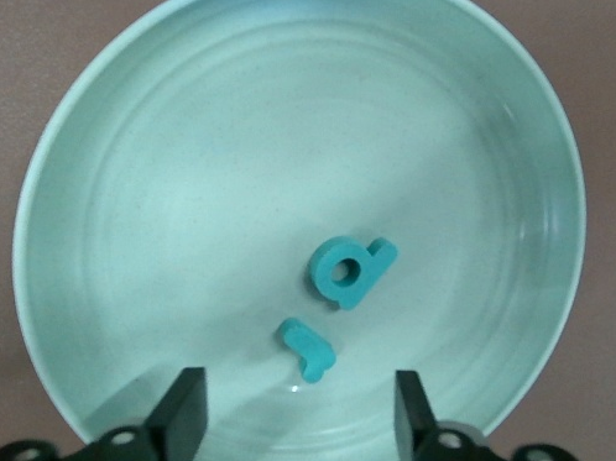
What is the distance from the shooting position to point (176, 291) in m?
0.173

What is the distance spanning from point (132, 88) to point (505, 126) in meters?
0.130

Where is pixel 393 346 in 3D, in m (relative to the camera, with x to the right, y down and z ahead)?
(0.036, 0.049, 0.200)

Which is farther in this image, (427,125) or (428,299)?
(428,299)

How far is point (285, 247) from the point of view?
179 mm

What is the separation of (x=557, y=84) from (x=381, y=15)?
0.087 m

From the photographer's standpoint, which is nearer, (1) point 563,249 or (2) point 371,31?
(2) point 371,31

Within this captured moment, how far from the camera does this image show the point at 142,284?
169 mm

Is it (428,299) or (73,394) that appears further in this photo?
(428,299)

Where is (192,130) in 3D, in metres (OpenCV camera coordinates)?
(-0.038, -0.033, 0.161)

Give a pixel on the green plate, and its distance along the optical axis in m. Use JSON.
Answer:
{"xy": [158, 142], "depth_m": 0.158}

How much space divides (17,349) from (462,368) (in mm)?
173

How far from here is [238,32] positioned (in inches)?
5.90

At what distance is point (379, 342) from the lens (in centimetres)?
19.8

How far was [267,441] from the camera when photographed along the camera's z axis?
0.638 ft

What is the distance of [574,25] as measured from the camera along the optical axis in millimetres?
185

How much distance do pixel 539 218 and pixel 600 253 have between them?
56mm

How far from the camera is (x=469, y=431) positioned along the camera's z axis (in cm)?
11.5
